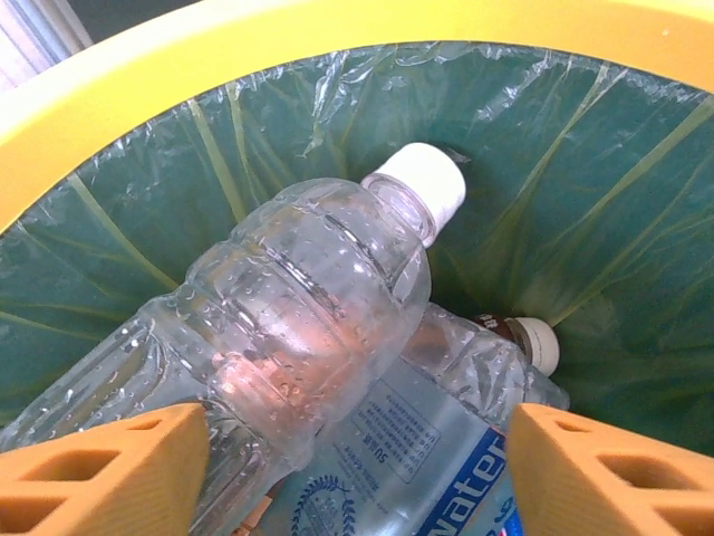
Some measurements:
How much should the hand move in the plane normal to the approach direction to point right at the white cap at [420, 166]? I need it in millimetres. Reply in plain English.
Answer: Go 21 millimetres to the right and 35 millimetres up.
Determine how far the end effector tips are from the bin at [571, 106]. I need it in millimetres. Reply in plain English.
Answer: roughly 117 millimetres
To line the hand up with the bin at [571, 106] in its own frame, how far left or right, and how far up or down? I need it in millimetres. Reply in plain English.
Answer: To center the bin at [571, 106] on the tool axis, the gripper moves 67 millimetres to the right and 55 millimetres up.
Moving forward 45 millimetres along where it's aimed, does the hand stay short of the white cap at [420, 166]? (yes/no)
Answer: yes
